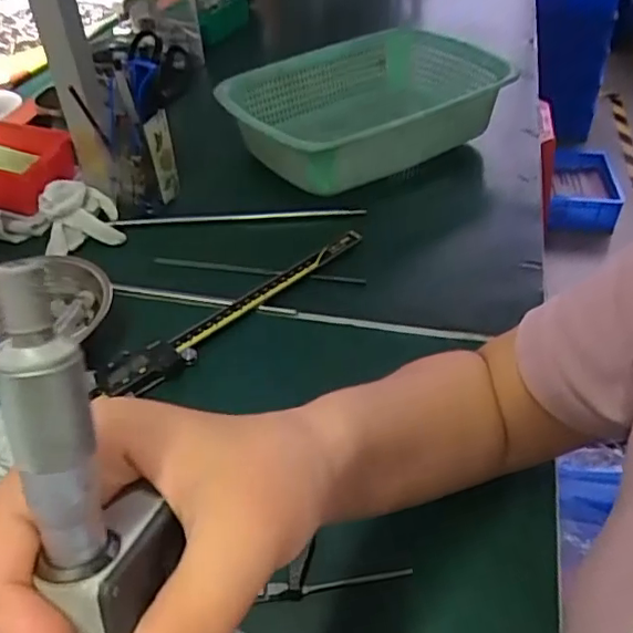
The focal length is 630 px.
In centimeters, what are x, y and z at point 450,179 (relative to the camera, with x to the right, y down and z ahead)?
(14.6, -14.8, 68.3)

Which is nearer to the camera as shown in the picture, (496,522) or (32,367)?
(32,367)

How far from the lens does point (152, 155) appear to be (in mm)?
596

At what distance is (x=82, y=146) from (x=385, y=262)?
0.997ft

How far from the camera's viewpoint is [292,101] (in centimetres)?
73.8

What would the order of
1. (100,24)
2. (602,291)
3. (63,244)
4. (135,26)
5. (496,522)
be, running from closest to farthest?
1. (602,291)
2. (496,522)
3. (63,244)
4. (135,26)
5. (100,24)

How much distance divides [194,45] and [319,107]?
27.5 centimetres

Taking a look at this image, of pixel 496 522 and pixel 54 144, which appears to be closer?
pixel 496 522

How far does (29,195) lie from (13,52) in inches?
18.03

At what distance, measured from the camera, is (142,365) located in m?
0.461

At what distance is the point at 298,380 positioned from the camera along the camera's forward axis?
0.488 meters

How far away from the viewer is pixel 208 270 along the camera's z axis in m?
0.564

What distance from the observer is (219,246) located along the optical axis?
624mm

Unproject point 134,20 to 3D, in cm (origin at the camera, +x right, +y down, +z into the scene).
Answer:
(-25.1, -40.9, 86.9)

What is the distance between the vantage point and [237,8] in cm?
110.4

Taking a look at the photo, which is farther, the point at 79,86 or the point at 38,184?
the point at 38,184

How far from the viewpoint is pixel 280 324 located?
1.666 feet

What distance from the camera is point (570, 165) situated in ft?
5.716

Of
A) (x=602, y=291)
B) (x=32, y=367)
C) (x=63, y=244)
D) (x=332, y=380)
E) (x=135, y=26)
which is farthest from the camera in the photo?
(x=135, y=26)

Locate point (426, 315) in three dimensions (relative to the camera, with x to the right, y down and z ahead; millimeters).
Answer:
(91, 0, 517)

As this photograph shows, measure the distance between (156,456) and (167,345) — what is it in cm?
30.9

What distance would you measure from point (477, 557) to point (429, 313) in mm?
213

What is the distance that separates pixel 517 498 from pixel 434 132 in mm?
392
